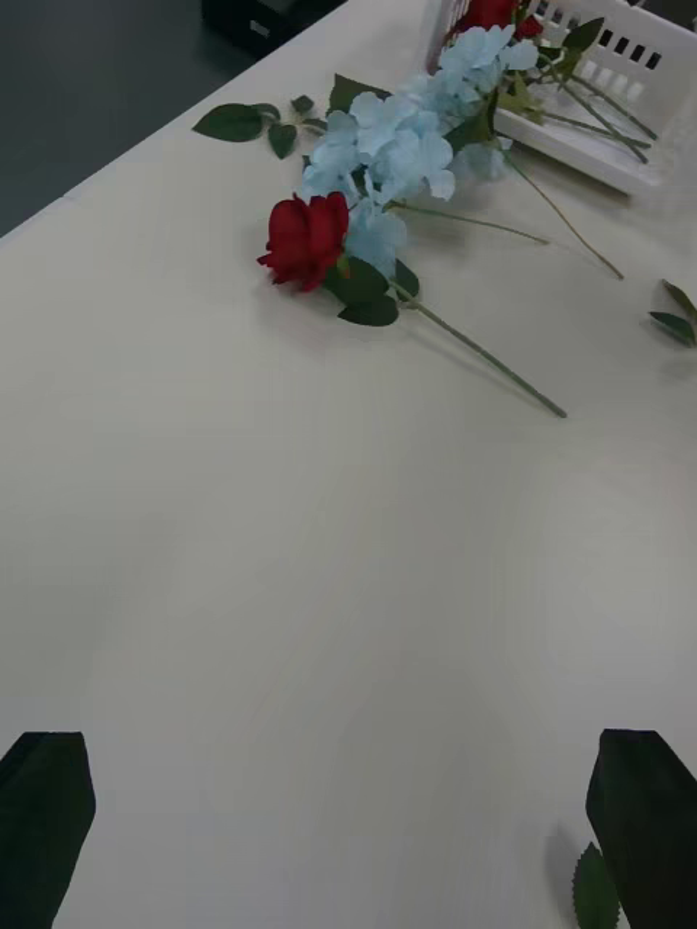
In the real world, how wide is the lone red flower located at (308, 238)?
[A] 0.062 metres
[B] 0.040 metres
A
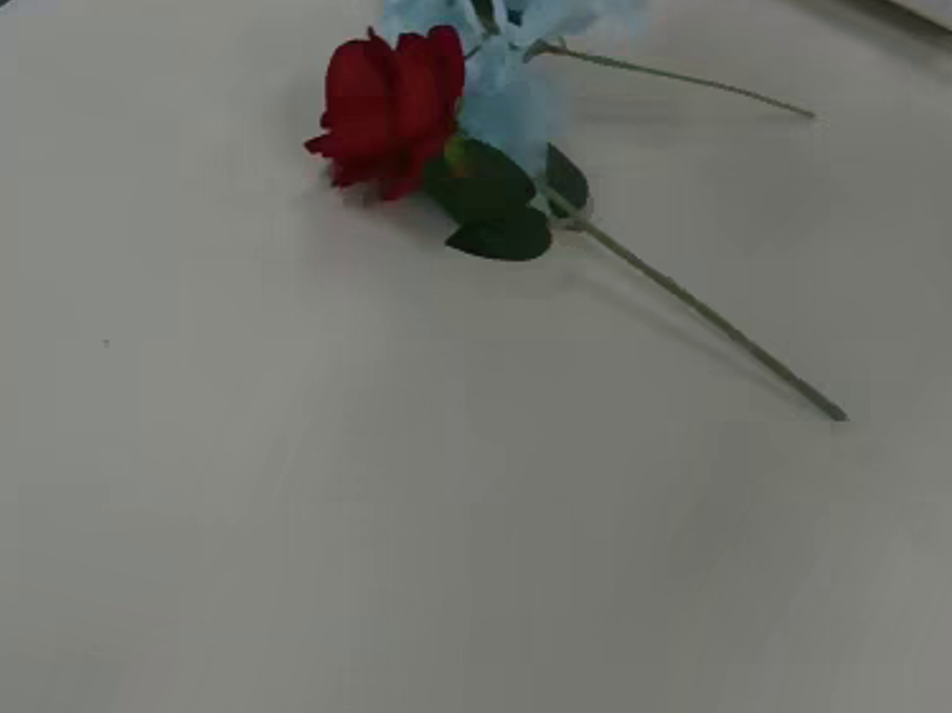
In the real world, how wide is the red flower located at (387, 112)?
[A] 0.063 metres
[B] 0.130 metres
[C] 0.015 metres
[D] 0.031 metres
A
